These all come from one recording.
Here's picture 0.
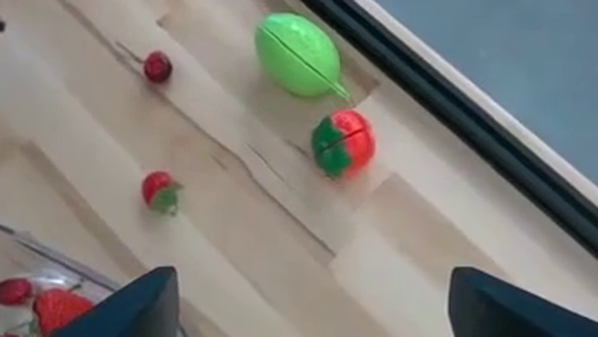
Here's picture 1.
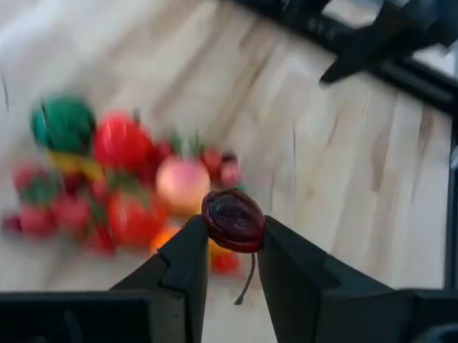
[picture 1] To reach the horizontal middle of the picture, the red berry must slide right.
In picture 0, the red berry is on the left.
